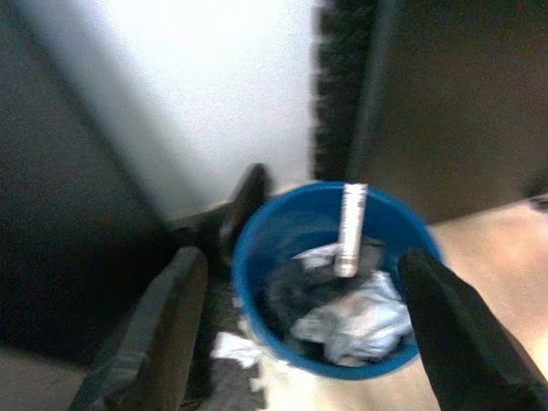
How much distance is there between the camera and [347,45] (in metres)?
0.499

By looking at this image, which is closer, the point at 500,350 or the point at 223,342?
the point at 500,350

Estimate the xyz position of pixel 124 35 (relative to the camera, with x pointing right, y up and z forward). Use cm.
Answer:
(-20.7, 23.4, 47.2)

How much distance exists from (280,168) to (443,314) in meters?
0.725

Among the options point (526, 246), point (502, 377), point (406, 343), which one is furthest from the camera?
point (526, 246)

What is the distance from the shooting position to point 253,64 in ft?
1.816

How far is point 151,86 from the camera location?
548 mm

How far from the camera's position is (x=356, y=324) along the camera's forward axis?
0.549m

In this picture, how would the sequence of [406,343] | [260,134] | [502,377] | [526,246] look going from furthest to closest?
[526,246]
[260,134]
[406,343]
[502,377]

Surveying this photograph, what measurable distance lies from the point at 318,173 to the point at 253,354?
414mm

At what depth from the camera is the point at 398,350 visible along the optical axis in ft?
1.685

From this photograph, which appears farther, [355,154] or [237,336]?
[237,336]

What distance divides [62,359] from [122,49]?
1.328ft

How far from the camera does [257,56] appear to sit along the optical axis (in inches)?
21.39

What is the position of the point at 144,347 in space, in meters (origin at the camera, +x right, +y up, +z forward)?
(-0.025, -0.026, 0.065)

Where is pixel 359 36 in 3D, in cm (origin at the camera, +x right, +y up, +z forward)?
(11.4, 23.3, 47.5)

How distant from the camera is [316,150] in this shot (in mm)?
713

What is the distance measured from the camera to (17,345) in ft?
0.781

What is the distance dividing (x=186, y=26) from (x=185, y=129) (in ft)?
0.635

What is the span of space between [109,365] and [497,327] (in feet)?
0.248

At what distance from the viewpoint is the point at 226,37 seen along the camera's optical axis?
507 millimetres

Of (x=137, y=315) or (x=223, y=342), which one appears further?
(x=223, y=342)

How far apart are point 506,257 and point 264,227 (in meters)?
0.645
